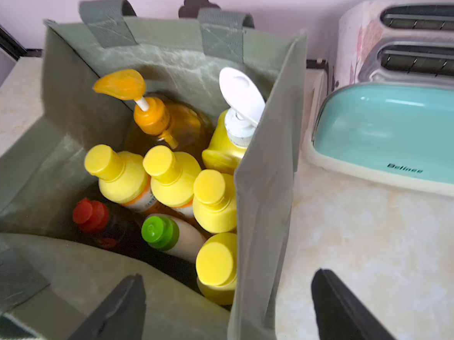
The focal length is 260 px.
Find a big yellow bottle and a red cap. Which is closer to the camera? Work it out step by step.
Big yellow bottle: pixel (216, 206), depth ~ 22.1 cm
Red cap: pixel (90, 211), depth ~ 26.3 cm
Depths: 22.1 < 26.3
Closer to the camera: big yellow bottle
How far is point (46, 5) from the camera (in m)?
0.604
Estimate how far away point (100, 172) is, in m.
0.245
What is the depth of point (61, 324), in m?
0.168
